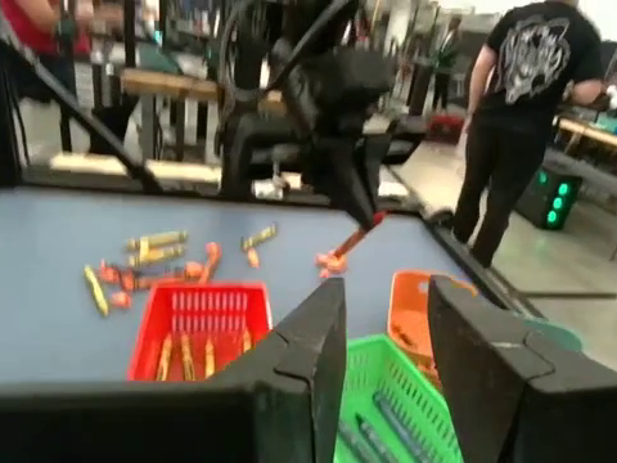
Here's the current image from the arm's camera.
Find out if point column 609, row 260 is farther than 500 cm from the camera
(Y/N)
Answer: N
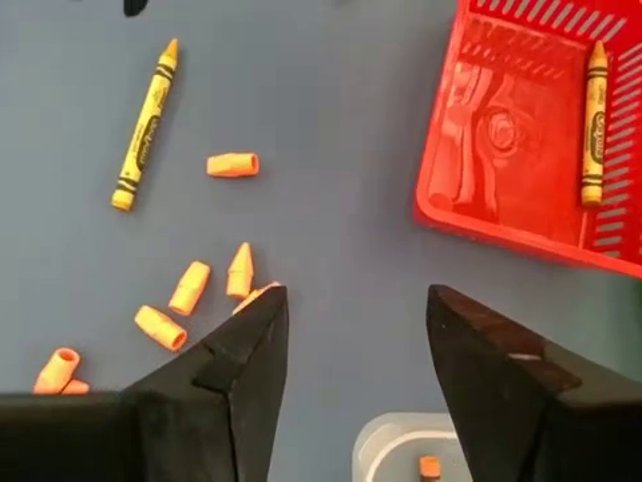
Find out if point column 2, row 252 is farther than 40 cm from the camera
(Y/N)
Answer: N
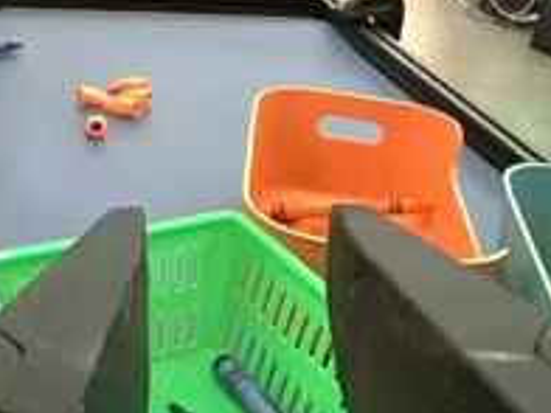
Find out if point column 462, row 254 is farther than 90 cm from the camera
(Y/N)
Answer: N
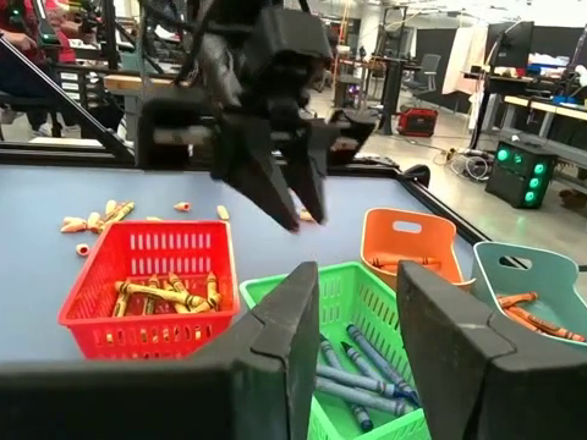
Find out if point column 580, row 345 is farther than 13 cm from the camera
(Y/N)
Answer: Y
